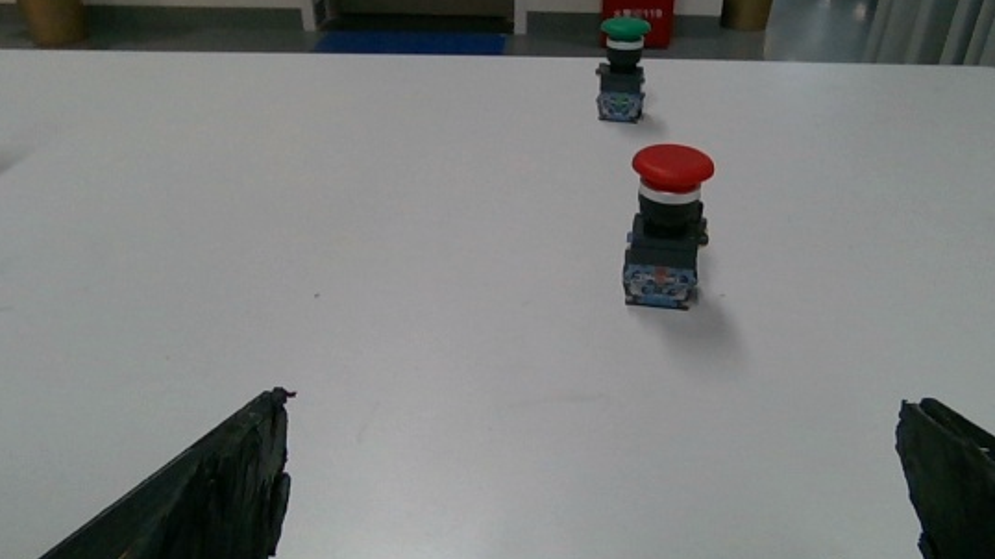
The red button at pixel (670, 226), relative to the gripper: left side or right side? right
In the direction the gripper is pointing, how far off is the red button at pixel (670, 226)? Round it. approx. 23 cm
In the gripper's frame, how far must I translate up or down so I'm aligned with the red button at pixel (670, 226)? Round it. 9 cm down
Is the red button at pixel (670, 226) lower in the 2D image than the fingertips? no
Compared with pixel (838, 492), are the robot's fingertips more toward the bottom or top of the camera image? top
